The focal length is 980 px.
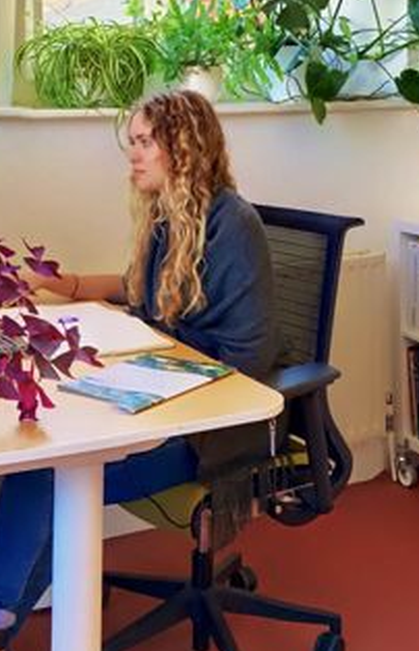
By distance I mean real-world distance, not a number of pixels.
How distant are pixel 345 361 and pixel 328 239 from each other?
102 centimetres

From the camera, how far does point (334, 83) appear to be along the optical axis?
2866mm

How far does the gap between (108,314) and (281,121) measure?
107 centimetres

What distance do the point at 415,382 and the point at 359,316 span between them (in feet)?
0.92

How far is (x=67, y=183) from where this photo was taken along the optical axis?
271 cm

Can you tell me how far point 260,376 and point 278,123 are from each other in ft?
4.09

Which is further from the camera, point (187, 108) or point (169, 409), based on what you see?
point (187, 108)

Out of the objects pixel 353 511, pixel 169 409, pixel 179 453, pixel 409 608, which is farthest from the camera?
pixel 353 511

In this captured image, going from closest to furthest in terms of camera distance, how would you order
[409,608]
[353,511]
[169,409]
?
[169,409] → [409,608] → [353,511]

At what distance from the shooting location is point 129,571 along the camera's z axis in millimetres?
2671

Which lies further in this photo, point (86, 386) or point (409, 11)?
point (409, 11)

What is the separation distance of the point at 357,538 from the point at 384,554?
4.7 inches

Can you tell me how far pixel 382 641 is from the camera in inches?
90.7

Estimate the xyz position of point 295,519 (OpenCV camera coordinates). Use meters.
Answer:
(0.18, 0.40, 2.13)

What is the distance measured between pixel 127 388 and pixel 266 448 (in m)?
0.45

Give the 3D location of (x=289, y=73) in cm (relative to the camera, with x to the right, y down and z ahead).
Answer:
(25, -80, 301)

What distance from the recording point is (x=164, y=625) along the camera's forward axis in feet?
7.20

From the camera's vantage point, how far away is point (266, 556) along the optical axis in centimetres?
273

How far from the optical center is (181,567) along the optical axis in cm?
268

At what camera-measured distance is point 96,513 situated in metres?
1.52

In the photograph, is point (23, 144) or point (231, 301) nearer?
point (231, 301)

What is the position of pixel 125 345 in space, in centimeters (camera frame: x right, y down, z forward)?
(-16, 3, 197)

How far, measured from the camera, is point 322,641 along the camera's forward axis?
222 cm
